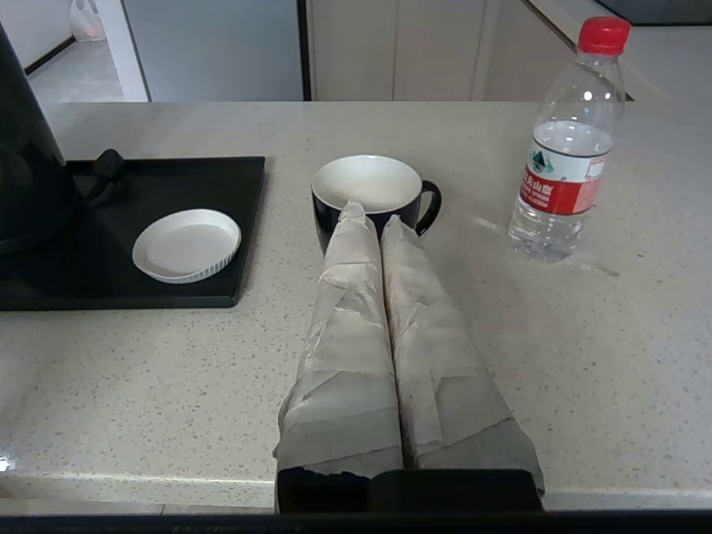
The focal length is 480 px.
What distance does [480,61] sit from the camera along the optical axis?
75.81 inches

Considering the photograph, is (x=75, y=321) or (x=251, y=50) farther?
(x=251, y=50)

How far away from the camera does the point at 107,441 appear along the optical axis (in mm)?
321

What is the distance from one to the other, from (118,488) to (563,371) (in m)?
0.328

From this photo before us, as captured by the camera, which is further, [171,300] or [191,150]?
[191,150]

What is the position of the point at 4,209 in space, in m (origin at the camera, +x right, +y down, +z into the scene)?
(-0.337, -0.055, 0.443)

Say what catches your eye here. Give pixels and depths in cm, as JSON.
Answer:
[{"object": "bottle", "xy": [565, 148], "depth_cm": 39.2}, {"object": "cup", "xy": [368, 186], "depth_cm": 45.4}]

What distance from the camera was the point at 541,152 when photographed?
1.334 ft

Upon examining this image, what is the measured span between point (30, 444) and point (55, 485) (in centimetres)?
3.5

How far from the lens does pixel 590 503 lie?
0.309 meters

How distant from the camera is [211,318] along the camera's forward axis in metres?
0.405

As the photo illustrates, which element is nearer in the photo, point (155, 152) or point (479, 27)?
point (155, 152)

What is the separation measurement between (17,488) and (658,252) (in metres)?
0.568

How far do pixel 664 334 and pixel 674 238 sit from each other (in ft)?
0.454

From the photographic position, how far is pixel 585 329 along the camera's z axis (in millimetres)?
401

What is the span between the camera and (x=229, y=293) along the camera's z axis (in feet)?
1.377

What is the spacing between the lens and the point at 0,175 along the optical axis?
0.432m

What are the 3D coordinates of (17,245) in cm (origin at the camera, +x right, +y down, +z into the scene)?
(-33.4, -2.1, 45.7)
